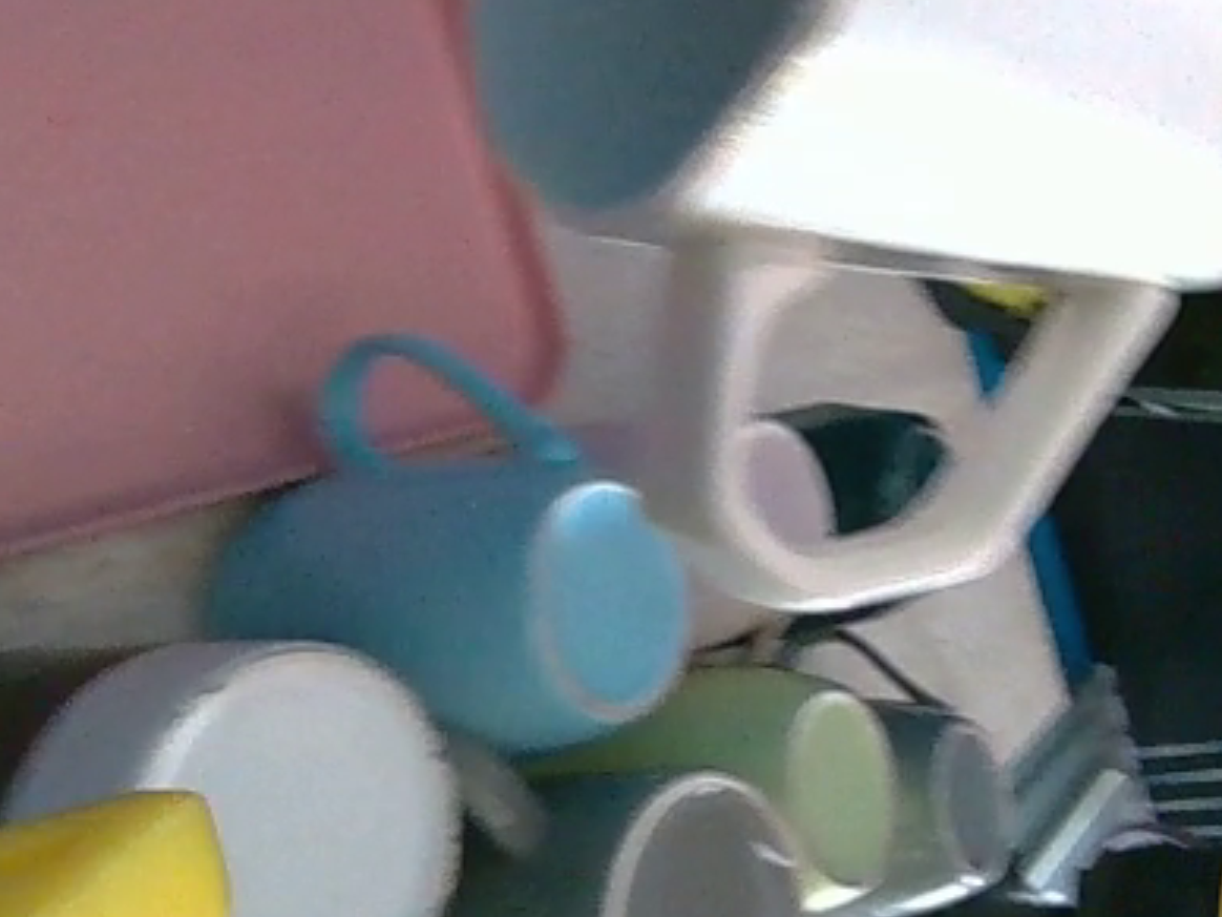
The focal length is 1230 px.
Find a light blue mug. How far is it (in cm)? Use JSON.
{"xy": [508, 581], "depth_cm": 26.6}
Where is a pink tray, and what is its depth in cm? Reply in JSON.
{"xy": [83, 86], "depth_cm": 31.8}
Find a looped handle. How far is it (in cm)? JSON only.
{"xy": [341, 401], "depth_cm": 33.5}
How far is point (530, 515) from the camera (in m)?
0.272
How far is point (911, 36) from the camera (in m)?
0.101
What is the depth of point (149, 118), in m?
0.332
